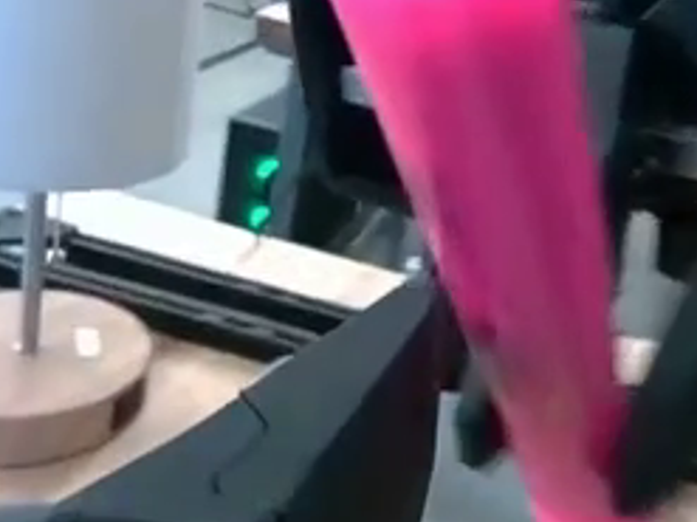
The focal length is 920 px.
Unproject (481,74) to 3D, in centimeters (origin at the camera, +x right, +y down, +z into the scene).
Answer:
(1.3, -1.8, 8.5)

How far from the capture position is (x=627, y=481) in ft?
0.41

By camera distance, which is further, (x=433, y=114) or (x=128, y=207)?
(x=128, y=207)

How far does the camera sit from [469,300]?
109 mm

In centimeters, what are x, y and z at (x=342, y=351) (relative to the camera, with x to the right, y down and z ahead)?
(0.0, 0.8, 8.7)

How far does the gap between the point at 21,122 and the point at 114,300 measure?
0.863 ft

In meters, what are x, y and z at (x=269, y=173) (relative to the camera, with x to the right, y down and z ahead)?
(-0.154, -0.184, 1.969)

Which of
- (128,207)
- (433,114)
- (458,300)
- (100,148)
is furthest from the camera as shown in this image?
(128,207)

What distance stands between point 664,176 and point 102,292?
597 millimetres

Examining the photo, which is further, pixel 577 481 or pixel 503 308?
pixel 577 481

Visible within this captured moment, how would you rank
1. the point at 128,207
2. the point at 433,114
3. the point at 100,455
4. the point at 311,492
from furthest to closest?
1. the point at 128,207
2. the point at 100,455
3. the point at 433,114
4. the point at 311,492

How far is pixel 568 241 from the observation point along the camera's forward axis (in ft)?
0.33

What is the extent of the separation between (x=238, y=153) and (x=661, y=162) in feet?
6.18

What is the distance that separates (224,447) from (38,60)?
16.94 inches

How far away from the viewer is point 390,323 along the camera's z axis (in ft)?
0.31

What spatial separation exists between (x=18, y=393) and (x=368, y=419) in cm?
55.4

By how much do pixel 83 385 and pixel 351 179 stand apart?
0.41m

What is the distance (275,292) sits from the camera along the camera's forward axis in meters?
0.75

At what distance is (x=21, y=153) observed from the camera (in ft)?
1.59

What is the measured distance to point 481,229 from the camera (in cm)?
9.9

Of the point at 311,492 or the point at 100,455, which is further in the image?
the point at 100,455

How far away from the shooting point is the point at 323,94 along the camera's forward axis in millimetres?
215

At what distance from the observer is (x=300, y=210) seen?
1868mm
